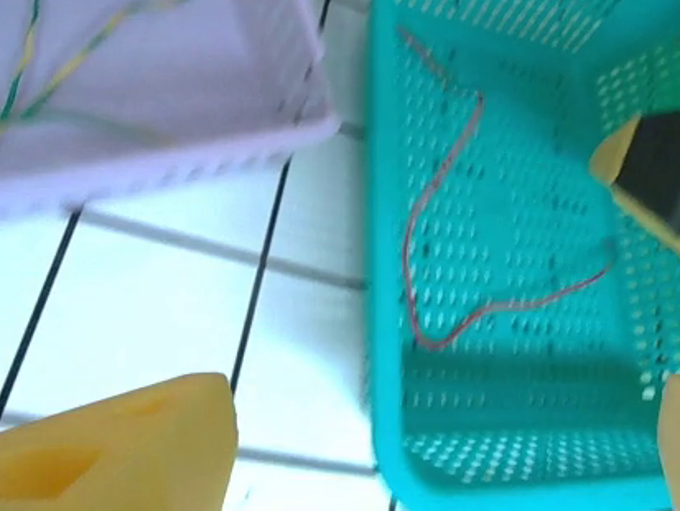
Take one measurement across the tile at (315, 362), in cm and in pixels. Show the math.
True size: about 9.1 cm
Edge pixels: (300, 454), (329, 286)
Size in the image = sqrt((329 - 300)^2 + (454 - 286)^2) = 170 px
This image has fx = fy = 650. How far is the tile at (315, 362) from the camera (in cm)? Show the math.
Depth = focal length * true size / size in the image = 650 * 9.1 / 170 = 34.8 cm
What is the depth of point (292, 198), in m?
0.392
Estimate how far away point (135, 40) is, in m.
0.378
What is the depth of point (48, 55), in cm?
35.2
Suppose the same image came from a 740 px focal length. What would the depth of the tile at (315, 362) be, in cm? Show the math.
Depth = focal length * true size / size in the image = 740 * 9.1 / 170 = 39.6 cm
